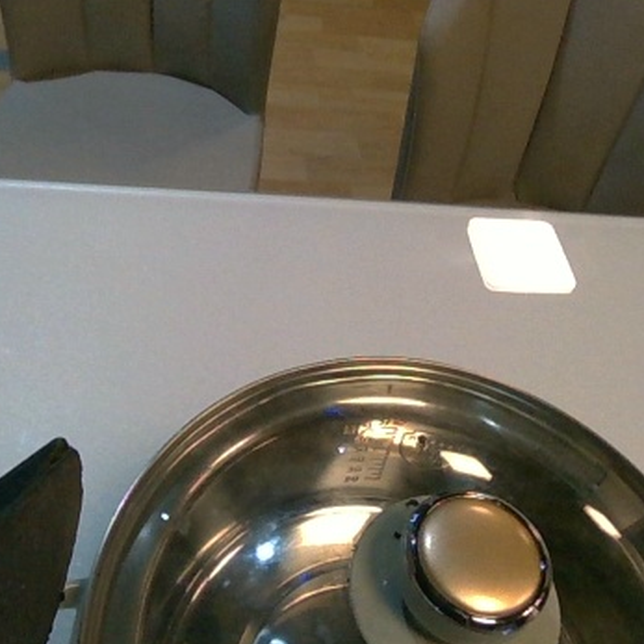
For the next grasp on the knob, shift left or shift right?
right
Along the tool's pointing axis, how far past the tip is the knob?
76 mm
